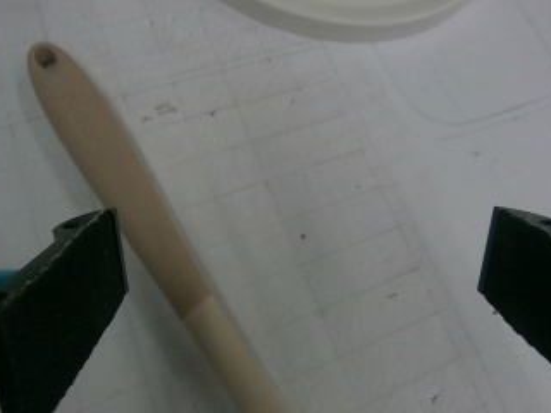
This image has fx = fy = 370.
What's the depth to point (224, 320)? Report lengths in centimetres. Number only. 13.7
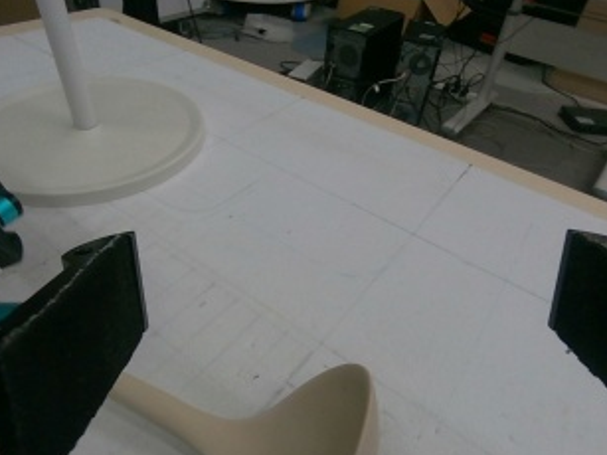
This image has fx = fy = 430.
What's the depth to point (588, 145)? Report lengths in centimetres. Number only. 183.5
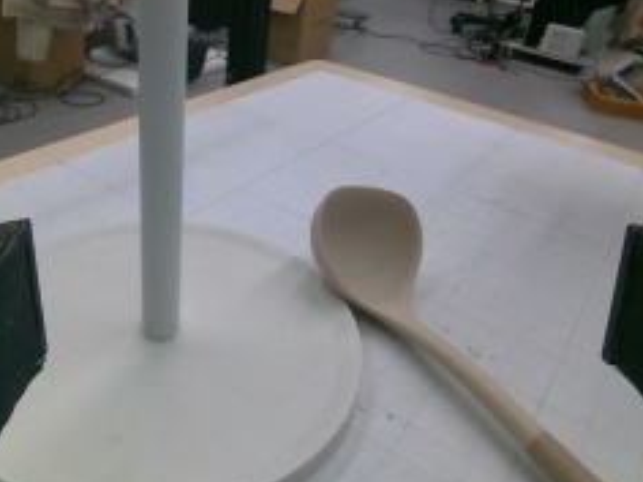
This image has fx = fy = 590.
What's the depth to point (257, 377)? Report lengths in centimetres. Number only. 28.7
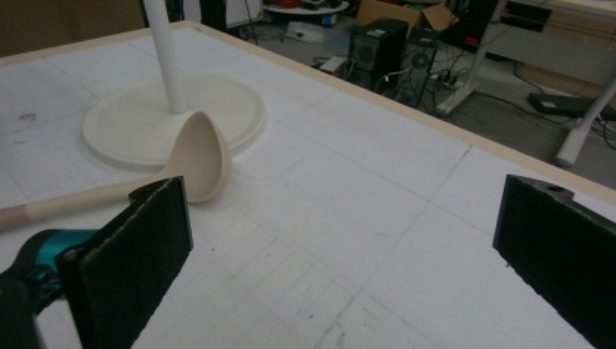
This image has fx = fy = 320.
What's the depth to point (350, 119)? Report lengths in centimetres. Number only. 42.2
